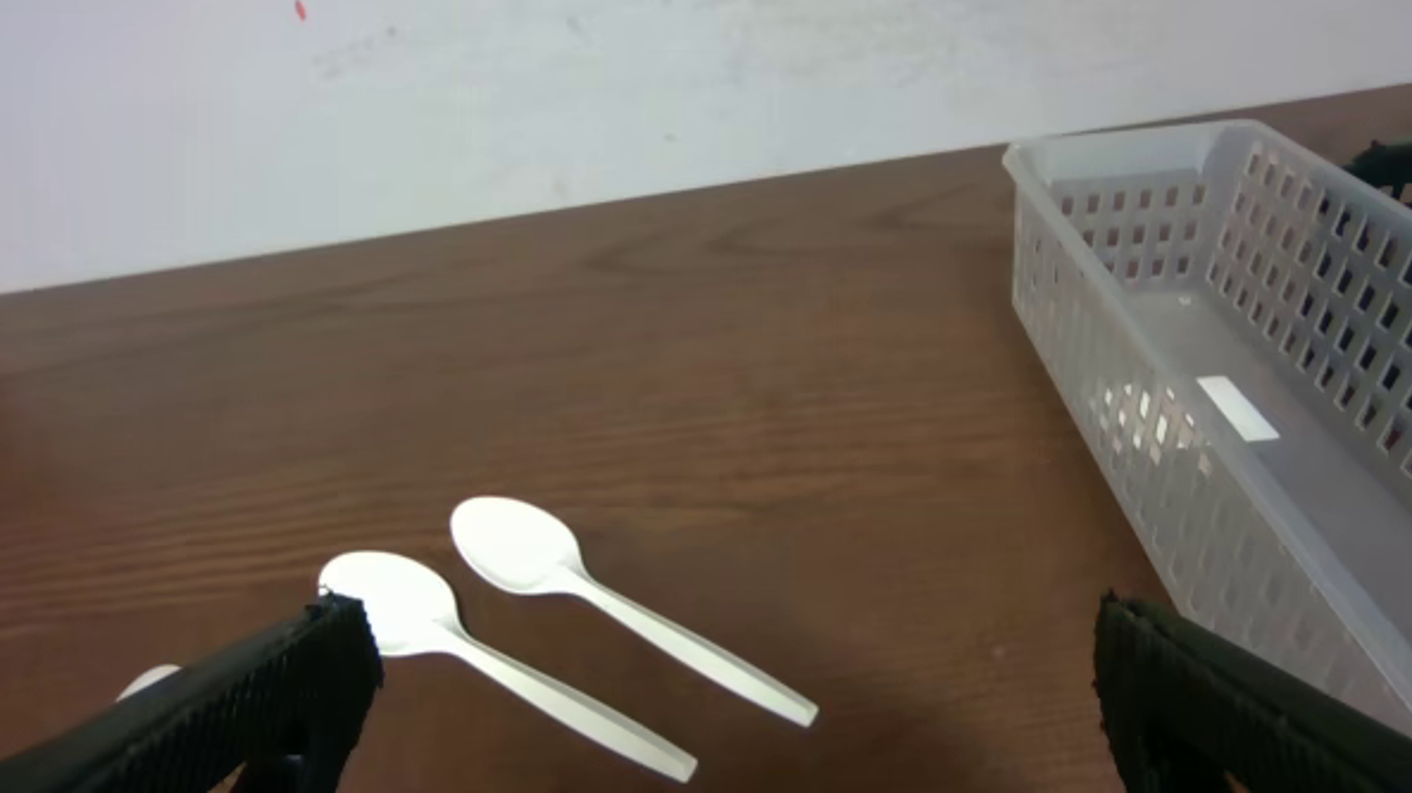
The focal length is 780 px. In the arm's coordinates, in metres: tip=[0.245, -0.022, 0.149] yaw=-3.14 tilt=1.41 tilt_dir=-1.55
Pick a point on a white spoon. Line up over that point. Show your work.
White spoon: at (515, 544)
Where the gripper would land: below the picture
Error right in the picture ≈ -0.101 m
Error up in the picture ≈ 0.159 m
Picture right, in the arm's axes = (cos(yaw), sin(yaw)) = (cos(-3.14), sin(-3.14)) = (-1.000, -0.002)
Picture up, in the arm's axes = (-sin(yaw), cos(yaw)) = (0.002, -1.000)
Move = error right · picture right + error up · picture up = -0.101 · (-1.000, -0.002) + 0.159 · (0.002, -1.000) = (0.101, -0.159) m
Goal = tip + move = (0.245, -0.022) + (0.101, -0.159) = (0.346, -0.181) m
Distance to move = √(0.101² + (-0.159)²) = 0.188 m
Lined up to begin with (within 0.02 m)? 0.188 ≥ 0.02, so no
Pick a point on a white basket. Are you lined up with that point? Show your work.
White basket: at (1220, 260)
Where the gripper would land: below the picture
Error right in the picture ≈ 0.247 m
Error up in the picture ≈ 0.303 m
Picture right, in the arm's axes = (cos(yaw), sin(yaw)) = (cos(-3.14), sin(-3.14)) = (-1.000, -0.002)
Picture up, in the arm's axes = (-sin(yaw), cos(yaw)) = (0.002, -1.000)
Move = error right · picture right + error up · picture up = 0.247 · (-1.000, -0.002) + 0.303 · (0.002, -1.000) = (-0.246, -0.303) m
Goal = tip + move = (0.245, -0.022) + (-0.246, -0.303) = (-0.001, -0.325) m
Distance to move = √((-0.246)² + (-0.303)²) = 0.390 m
Lined up (within 0.02 m)? 0.390 ≥ 0.02, so no
